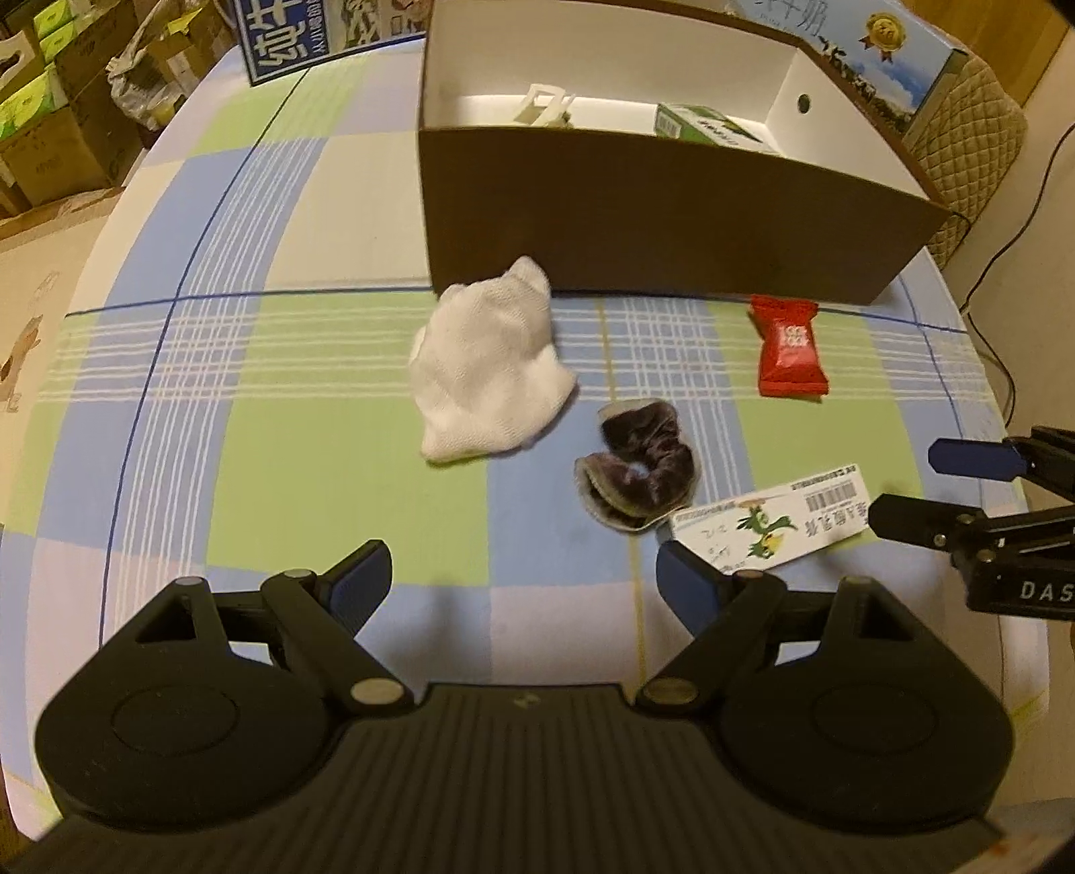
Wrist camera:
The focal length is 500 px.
### Depth to the white sock, please. Roughly is fine.
233 mm

### As seen in the photo, which lies farther from the camera: the dark velvet scrunchie or the green-and-white carton?
The green-and-white carton

### Width of the white sock please. Roughly is fine.
77 mm

### How far off is the flat white medicine box at (773, 521) from whoever took this picture? Roughly is fine.
222 mm

### Does the dark velvet scrunchie fit in 42 mm of space side to side? Reply YES or NO.
NO

### whats closer to the camera the open brown cardboard box at (672, 214) or the red snack packet
The open brown cardboard box

